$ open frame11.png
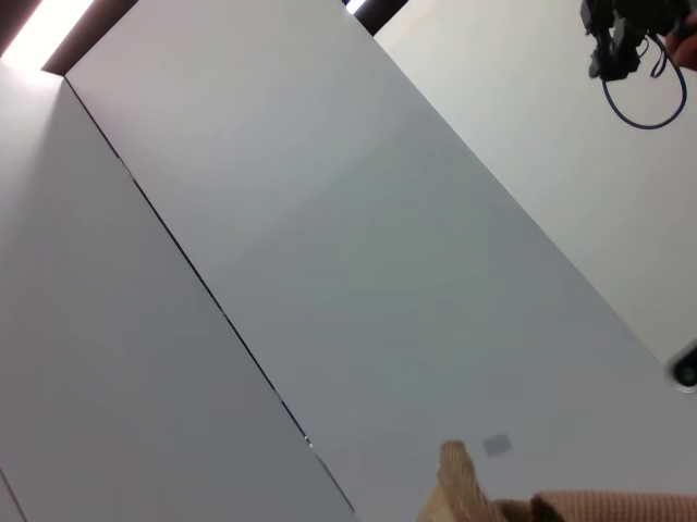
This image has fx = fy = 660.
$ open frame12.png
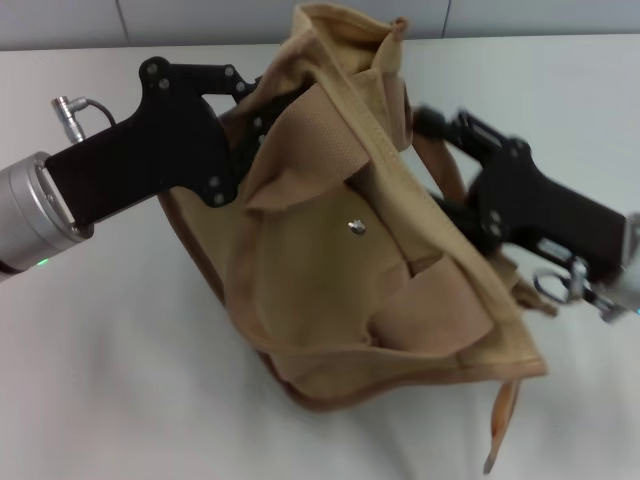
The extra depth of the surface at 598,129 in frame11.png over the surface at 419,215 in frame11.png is 79 cm.
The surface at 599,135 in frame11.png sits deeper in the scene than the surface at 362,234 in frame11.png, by 78 cm.
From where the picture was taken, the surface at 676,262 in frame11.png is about 156 cm away.
